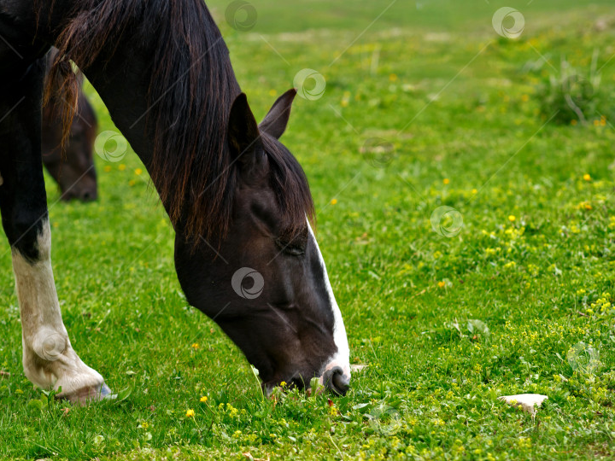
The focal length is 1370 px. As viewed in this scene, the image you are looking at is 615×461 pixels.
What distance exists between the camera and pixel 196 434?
6.73 m

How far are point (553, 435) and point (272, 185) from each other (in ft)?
6.21

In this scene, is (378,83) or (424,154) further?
(378,83)

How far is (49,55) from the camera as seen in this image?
328 inches

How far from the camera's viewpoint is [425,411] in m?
6.79

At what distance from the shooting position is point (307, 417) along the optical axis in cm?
664

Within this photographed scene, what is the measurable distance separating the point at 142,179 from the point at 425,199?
744cm

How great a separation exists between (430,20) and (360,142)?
30.1 metres

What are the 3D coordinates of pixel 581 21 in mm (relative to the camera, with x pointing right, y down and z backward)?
(8277, -6315, -41537)

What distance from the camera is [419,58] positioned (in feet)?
116

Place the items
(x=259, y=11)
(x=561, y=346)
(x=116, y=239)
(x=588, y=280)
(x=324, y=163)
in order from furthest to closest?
(x=259, y=11) → (x=324, y=163) → (x=116, y=239) → (x=588, y=280) → (x=561, y=346)

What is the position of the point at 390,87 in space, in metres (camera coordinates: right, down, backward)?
(1.72, -2.96, -28.36)

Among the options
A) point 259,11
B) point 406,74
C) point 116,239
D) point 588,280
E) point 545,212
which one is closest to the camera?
point 588,280

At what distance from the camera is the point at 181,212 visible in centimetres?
685

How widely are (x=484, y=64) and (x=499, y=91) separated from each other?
22.3 ft

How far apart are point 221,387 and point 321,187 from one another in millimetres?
9930

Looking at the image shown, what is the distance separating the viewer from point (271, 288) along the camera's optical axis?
7.02 meters

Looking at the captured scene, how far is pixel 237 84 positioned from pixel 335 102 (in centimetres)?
2019

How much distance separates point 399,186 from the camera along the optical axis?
17276mm

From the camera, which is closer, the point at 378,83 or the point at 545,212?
the point at 545,212

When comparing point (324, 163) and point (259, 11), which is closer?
point (324, 163)

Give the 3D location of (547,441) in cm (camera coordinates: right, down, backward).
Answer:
(106, 93, -607)

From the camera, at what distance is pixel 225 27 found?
35.0m
